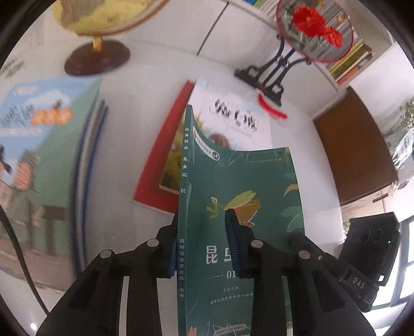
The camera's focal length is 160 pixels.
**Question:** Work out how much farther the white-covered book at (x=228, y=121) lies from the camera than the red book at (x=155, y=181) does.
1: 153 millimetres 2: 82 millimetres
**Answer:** 2

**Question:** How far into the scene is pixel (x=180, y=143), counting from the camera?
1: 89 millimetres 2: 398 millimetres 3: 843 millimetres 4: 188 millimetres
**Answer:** 4

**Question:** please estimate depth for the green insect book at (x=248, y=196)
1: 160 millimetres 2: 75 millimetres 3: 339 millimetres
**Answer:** 1

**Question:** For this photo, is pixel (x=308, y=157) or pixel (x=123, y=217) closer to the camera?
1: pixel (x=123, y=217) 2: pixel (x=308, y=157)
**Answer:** 1

